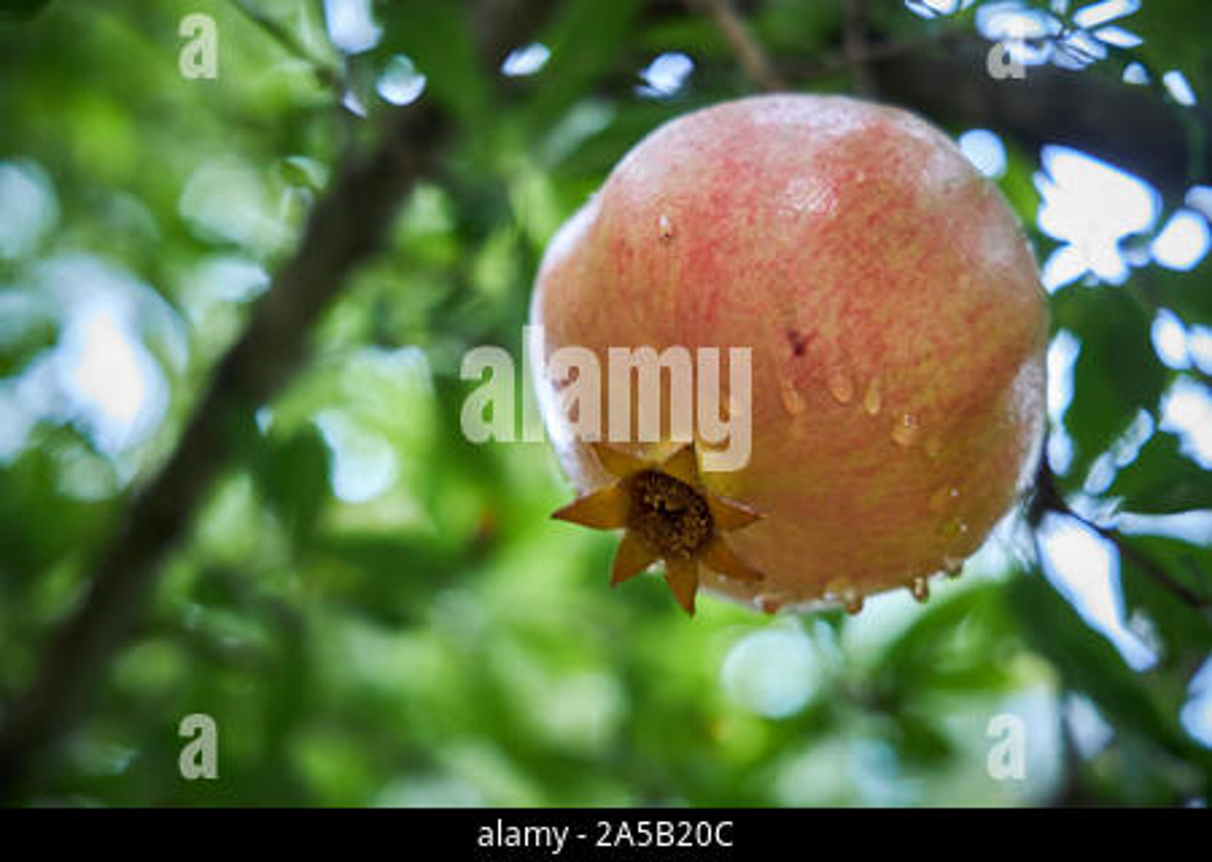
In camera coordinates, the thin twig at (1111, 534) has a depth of 35 cm.
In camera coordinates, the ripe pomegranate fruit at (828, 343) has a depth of 29 cm.
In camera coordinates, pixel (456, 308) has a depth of 49 cm.
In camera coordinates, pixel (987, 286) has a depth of 30 cm.
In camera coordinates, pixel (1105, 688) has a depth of 36 cm.
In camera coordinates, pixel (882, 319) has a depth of 30 cm.
